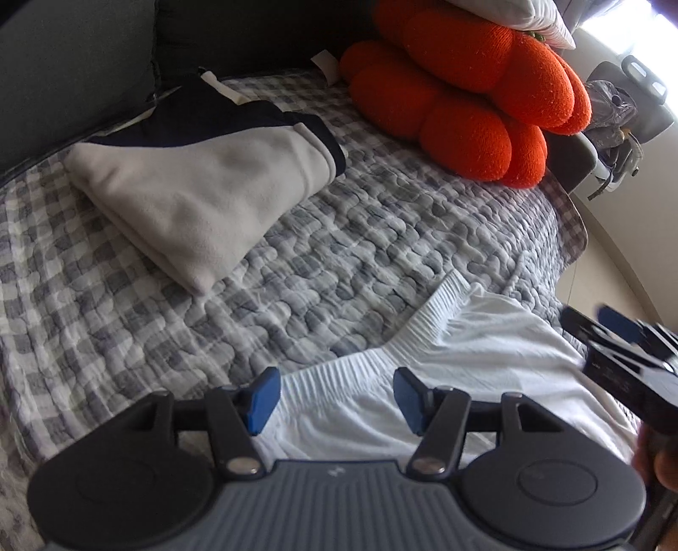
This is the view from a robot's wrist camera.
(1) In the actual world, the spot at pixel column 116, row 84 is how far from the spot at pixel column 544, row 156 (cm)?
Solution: 61.0 cm or so.
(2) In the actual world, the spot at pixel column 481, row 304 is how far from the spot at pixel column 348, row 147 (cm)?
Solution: 22.4 cm or so.
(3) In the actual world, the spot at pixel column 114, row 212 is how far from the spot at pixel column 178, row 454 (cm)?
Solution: 21.4 cm or so.
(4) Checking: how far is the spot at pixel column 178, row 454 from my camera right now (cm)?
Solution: Estimated at 6.1 cm.
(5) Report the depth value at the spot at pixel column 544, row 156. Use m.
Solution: It's roughly 0.382 m from the lens.
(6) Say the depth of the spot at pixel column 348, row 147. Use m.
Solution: The spot at pixel column 348, row 147 sits about 0.333 m away.
